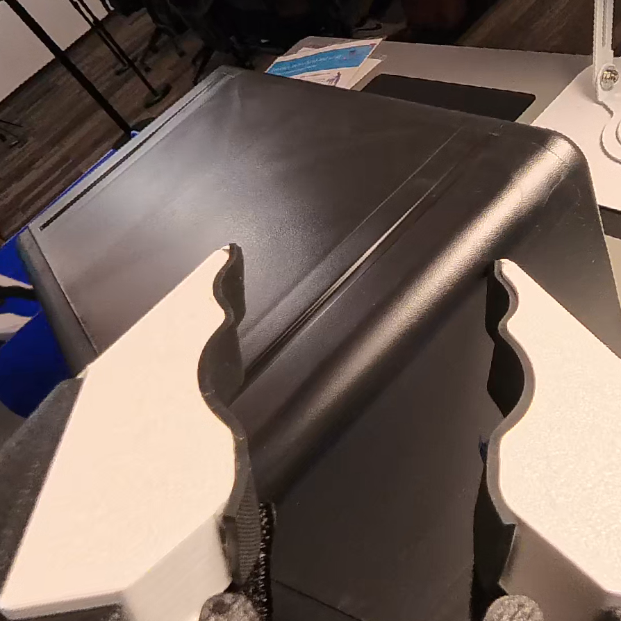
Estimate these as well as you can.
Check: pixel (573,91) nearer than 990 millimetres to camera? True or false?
True.
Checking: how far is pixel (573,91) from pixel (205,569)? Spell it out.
Five hundred forty-seven millimetres.
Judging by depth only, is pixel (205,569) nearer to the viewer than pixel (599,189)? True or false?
True.
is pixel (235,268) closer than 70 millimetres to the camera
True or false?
False.
